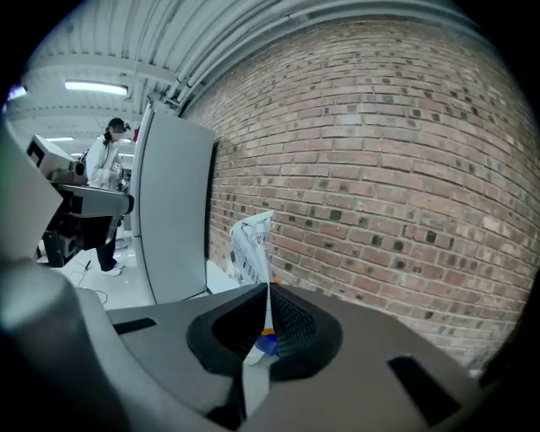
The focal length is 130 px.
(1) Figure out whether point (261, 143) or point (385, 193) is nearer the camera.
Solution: Point (385, 193)
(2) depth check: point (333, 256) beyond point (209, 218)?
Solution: No
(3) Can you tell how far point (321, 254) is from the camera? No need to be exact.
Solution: About 517mm
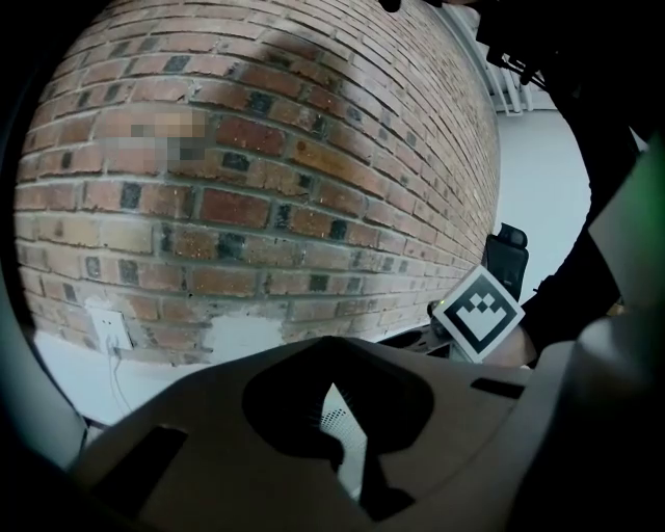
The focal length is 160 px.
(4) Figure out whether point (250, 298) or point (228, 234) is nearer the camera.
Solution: Point (228, 234)
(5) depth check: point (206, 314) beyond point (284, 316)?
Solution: No
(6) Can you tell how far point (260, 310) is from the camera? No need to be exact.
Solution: About 277mm
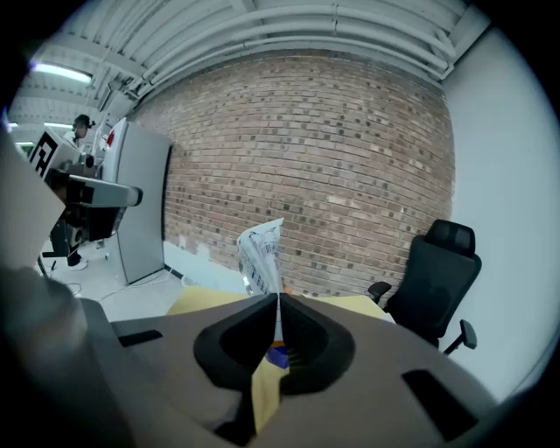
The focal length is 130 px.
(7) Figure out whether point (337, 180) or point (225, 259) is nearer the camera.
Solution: Point (337, 180)
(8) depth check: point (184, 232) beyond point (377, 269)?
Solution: Yes
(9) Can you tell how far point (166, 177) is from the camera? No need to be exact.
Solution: About 1128mm
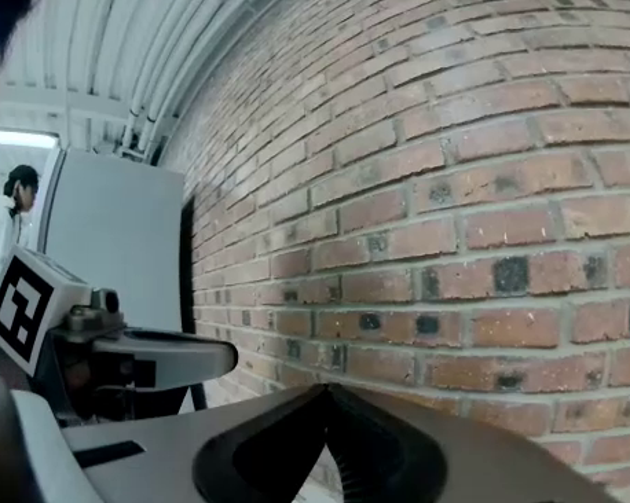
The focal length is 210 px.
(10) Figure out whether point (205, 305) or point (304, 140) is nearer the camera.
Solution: Point (304, 140)
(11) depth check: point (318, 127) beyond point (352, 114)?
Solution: Yes
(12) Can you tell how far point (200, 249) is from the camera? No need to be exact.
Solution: About 764mm
